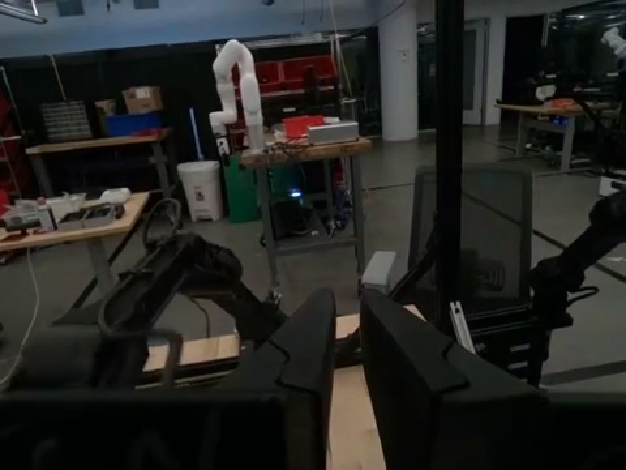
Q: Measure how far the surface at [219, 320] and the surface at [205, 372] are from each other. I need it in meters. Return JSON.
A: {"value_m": 1.996}
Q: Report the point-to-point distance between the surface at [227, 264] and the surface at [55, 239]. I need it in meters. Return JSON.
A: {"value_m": 1.934}
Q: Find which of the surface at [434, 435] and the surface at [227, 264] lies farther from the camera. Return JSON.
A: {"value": "surface at [227, 264]"}
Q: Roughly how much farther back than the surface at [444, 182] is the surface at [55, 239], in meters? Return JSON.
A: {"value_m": 1.350}
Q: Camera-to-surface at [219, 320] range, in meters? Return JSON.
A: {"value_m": 2.786}
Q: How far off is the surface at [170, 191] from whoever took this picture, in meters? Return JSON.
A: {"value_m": 4.794}
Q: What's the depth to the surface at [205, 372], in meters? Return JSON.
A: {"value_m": 0.852}
